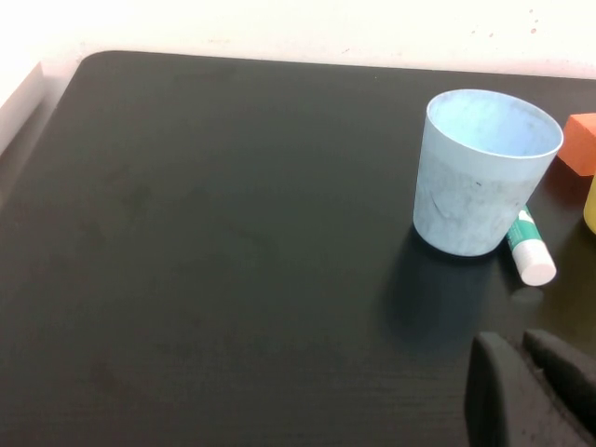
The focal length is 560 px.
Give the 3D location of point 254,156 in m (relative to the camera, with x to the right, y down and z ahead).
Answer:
(-0.037, -0.058, 0.455)

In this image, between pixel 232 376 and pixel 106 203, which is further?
pixel 106 203

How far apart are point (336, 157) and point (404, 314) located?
174 millimetres

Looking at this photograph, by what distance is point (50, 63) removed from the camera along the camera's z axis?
60.5 centimetres

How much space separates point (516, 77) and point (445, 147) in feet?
1.180

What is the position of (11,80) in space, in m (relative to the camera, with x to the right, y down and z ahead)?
(-0.264, -0.136, 0.523)

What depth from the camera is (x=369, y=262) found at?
0.366 m

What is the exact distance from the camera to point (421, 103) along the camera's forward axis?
55.7cm

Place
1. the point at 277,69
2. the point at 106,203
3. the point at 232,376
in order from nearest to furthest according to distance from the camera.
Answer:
the point at 232,376
the point at 106,203
the point at 277,69

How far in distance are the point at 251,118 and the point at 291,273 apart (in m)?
0.203

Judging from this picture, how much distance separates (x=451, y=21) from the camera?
610 millimetres

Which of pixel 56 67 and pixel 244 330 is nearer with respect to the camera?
pixel 244 330

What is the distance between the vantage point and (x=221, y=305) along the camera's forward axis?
12.78 inches

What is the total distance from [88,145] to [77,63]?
0.673ft

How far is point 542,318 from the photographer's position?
1.117 feet

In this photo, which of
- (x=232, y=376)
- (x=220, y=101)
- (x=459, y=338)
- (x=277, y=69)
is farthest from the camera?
(x=277, y=69)

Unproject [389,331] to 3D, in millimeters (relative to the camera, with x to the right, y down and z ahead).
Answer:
(51, 58, 320)

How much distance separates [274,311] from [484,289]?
0.134 metres

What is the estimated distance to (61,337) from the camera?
0.298 metres

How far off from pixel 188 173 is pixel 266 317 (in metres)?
0.155

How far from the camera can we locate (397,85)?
1.931 ft

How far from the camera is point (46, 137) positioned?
450mm

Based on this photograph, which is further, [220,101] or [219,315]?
[220,101]
